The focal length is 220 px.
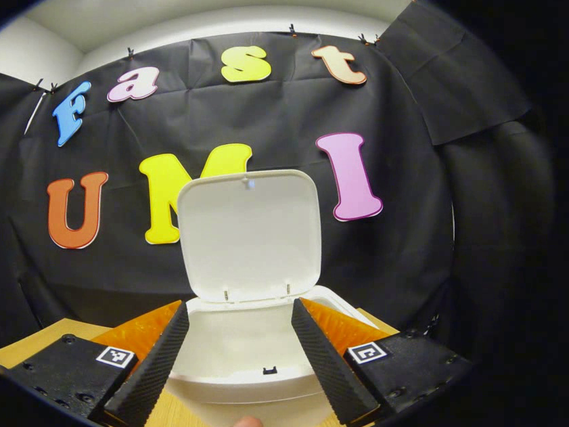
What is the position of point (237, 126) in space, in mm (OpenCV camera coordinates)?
(-134, -304, 601)

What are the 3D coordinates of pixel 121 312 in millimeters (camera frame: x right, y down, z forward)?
(-451, 336, 430)

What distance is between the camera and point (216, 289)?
0.256 metres

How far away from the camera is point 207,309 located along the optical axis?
24.5cm

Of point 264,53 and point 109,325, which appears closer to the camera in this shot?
point 109,325

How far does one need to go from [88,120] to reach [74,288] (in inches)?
26.95

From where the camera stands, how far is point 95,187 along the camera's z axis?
1.542 ft

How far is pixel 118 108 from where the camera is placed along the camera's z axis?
0.503 m

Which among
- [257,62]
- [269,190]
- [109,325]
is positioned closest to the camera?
[269,190]

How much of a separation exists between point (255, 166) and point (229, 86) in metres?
0.351

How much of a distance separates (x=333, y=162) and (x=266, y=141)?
21.2 centimetres

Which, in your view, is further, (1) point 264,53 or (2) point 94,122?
(1) point 264,53

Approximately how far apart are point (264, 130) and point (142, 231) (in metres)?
0.493

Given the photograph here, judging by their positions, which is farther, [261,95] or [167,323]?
[261,95]

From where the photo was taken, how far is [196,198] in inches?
9.71

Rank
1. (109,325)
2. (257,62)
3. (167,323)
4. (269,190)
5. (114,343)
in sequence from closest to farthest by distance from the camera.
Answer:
(114,343)
(167,323)
(269,190)
(109,325)
(257,62)

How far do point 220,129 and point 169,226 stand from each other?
0.360 meters

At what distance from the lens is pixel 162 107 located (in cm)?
54.4

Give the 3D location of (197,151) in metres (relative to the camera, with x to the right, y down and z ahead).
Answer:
(-0.243, -0.207, 0.563)

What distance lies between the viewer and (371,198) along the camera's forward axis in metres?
0.634

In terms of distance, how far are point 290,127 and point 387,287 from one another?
0.657m

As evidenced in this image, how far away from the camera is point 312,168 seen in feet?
2.038

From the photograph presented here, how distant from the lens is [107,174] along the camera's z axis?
488 mm
